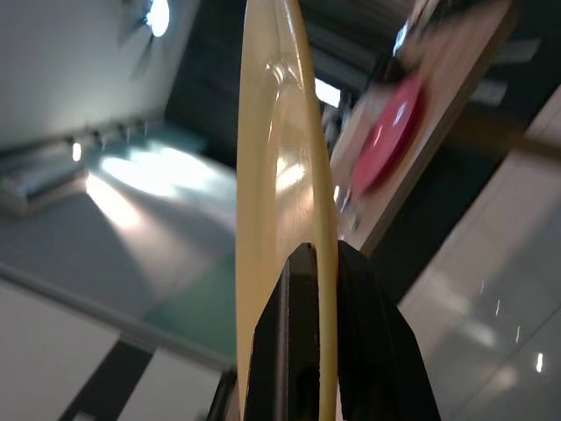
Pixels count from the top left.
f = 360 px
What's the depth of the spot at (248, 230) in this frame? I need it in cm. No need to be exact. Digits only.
21
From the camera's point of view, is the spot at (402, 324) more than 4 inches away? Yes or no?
no
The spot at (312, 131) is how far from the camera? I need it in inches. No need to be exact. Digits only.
3
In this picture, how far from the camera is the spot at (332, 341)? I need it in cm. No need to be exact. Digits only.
7
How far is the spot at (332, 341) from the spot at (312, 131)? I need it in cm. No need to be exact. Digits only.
4
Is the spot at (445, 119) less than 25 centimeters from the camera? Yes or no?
no
